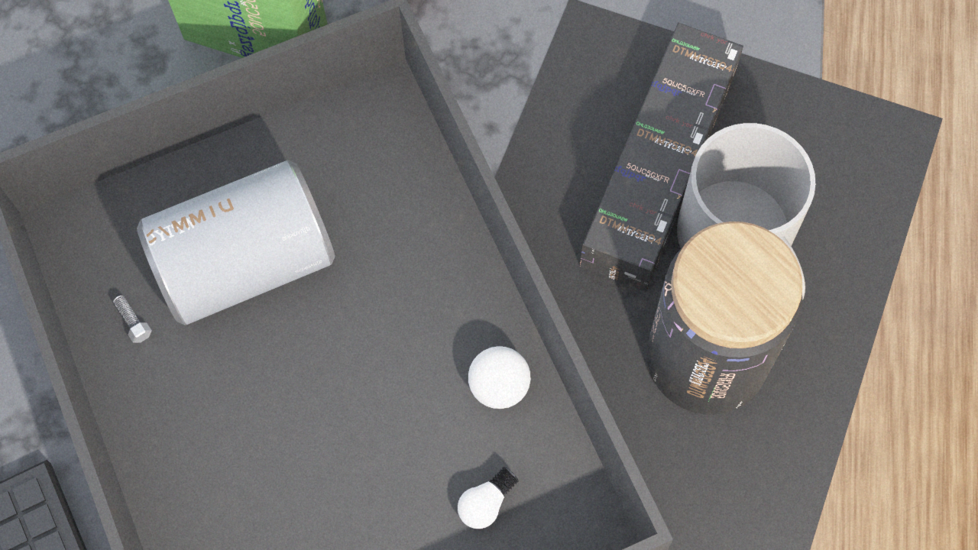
What's the straight distance from the ball at x=499, y=377 over to the can at x=235, y=242? (Unit: cm)
Answer: around 18.6 centimetres
Can you estimate how long the box at x=660, y=156 is? (Unit: cm)
Answer: around 18.4 centimetres
What length does the can at x=235, y=242 have? (Unit: cm)
Answer: around 10.9 centimetres
Straight-line distance, the bulb at x=485, y=499 to the box at x=660, y=156? (Unit: cm)
Answer: around 25.5 centimetres
From this vantage point, how far off is the can at x=235, y=242? (Unit: cm)
Answer: around 95.1 centimetres
Ignore everything else; how wide is the box at x=660, y=156? (Unit: cm)
Answer: around 4.6 centimetres
